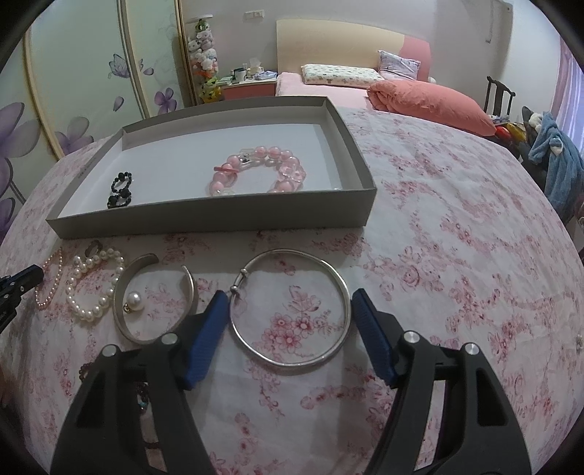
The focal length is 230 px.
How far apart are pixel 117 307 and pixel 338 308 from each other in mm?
144

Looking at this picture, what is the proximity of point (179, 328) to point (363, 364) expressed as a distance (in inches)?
3.57

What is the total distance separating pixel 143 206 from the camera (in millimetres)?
128

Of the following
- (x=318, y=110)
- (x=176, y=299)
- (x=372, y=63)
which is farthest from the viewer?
(x=372, y=63)

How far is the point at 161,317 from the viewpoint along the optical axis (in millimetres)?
116

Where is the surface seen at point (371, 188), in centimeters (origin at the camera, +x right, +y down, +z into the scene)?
(5.0, -3.1, 13.0)

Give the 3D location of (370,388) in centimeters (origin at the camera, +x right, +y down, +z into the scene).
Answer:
(4.1, 7.7, 9.1)

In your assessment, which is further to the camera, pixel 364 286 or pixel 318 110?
pixel 318 110

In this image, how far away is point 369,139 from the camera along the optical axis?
0.248 meters

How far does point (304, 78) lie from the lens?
138.1 cm

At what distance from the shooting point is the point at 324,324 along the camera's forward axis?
116 millimetres

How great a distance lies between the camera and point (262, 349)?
10.8 cm

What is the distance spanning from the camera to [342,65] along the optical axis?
5.078 feet

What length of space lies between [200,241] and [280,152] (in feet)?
0.372

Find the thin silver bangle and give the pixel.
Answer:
[292, 311]

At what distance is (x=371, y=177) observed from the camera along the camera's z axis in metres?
0.139

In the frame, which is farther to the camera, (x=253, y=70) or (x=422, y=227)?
(x=253, y=70)

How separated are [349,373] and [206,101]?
7.345ft
